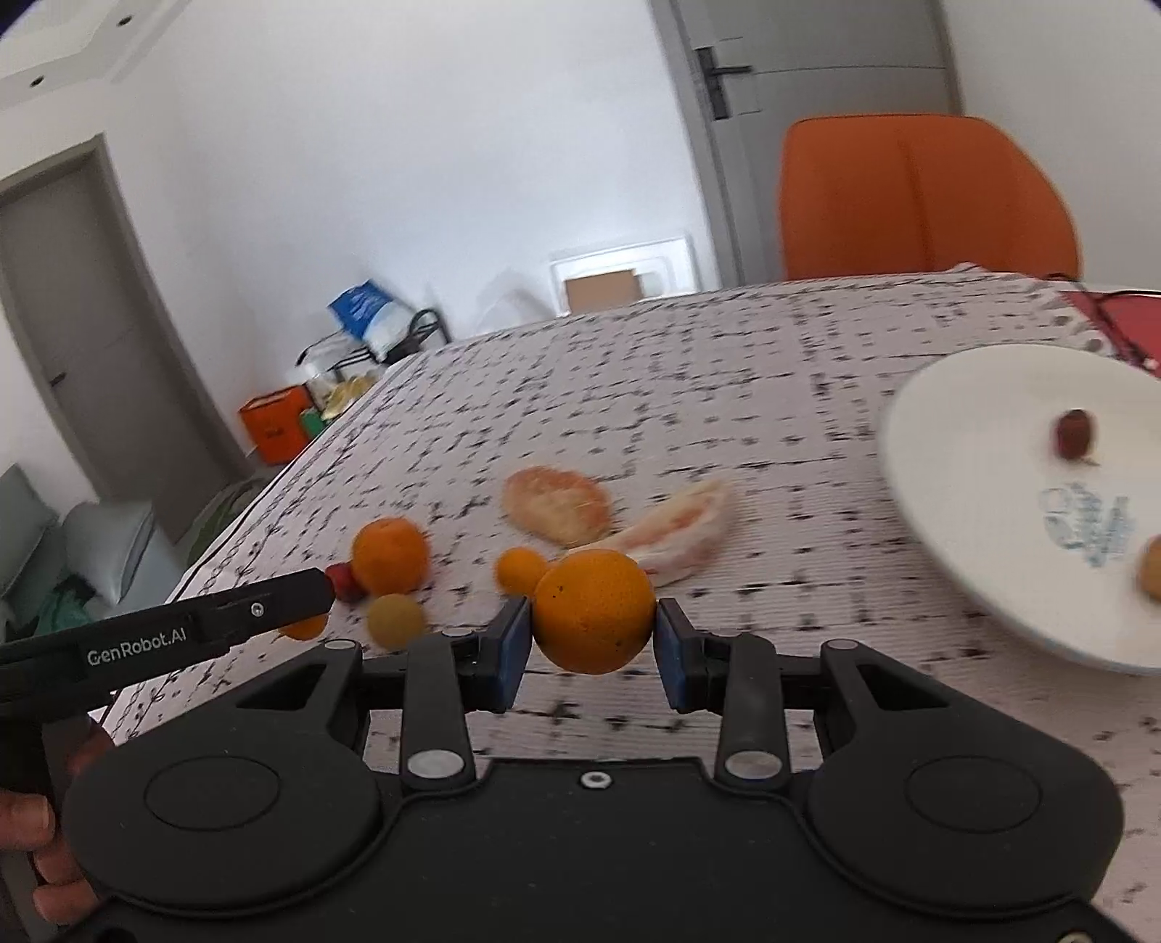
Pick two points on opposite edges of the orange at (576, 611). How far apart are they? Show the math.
Actual span: about 2.8 cm
Endpoints: (532, 611), (653, 611)
Span in pixels = 653 - 532 = 121 px
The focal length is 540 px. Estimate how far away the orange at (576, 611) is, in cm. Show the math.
Distance from the camera = focal length * actual span / span in pixels = 540 * 2.8 / 121 = 12.5 cm
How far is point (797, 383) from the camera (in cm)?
31.2
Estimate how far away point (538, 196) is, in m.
1.567
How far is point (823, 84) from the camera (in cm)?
114.6
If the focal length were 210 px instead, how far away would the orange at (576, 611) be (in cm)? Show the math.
Distance from the camera = focal length * actual span / span in pixels = 210 * 2.8 / 121 = 4.9 cm
